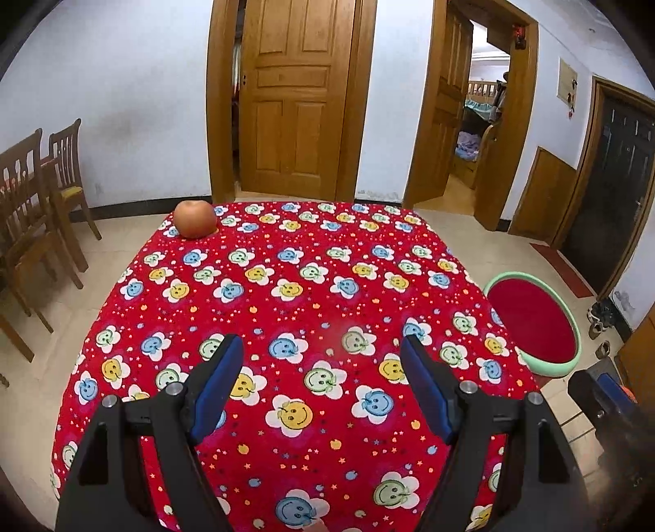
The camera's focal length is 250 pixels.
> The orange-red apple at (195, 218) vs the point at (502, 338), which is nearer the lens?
The point at (502, 338).
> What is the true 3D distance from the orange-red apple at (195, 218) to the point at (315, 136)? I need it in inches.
Roughly 59.0 inches.
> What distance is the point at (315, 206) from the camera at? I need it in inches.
Roughly 19.8 inches.
